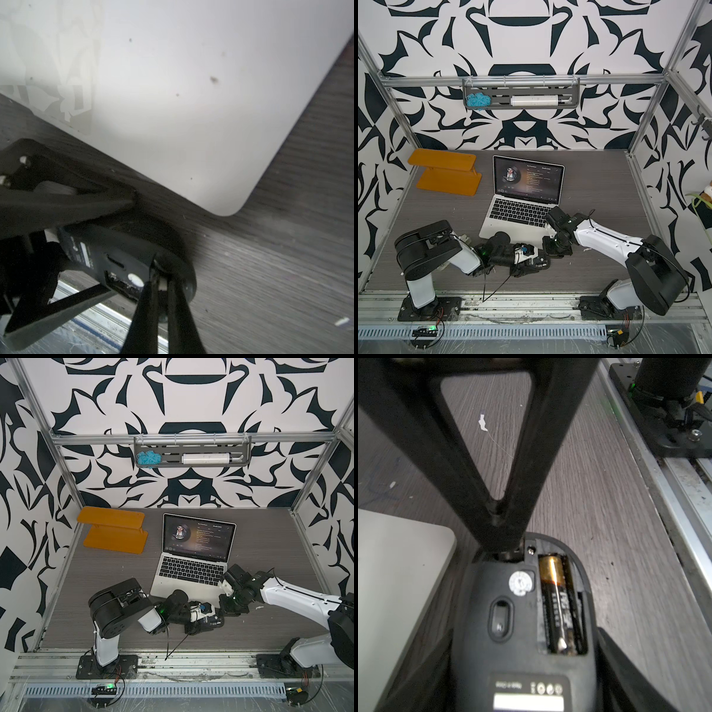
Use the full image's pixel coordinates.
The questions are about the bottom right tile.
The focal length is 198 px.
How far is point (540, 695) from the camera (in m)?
0.064
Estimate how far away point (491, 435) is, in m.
0.202
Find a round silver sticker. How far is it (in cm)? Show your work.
Pixel: (521, 583)
Edges: (508, 583), (533, 583)
Apparent size = 533 - 508 = 25 px
True size ≈ 1.1 cm
Depth = focal length × true size / apparent size = 198 × 1.1 / 25 = 8.7 cm
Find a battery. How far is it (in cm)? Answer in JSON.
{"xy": [557, 603], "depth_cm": 8.0}
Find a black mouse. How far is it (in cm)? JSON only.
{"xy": [484, 652], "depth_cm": 7.0}
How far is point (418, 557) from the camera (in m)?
0.118
